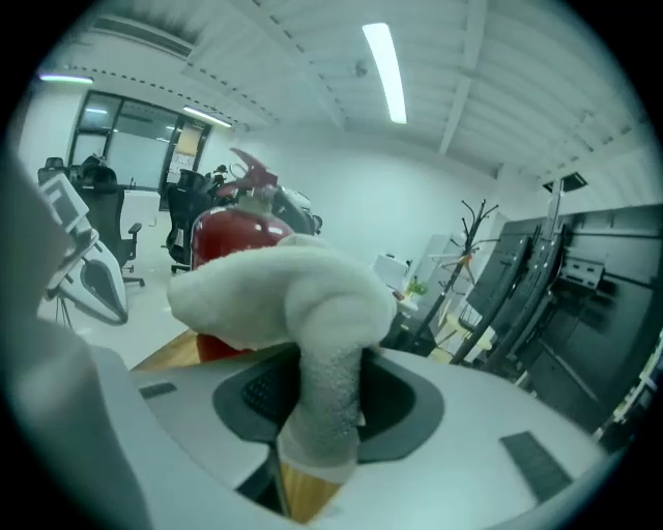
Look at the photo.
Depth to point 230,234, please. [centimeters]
13.4 centimeters

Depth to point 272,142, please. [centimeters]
286.1 centimeters

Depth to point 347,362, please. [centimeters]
7.0 centimeters

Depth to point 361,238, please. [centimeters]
239.7 centimeters

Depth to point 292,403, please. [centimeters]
7.6 centimeters

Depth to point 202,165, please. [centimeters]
280.4 centimeters

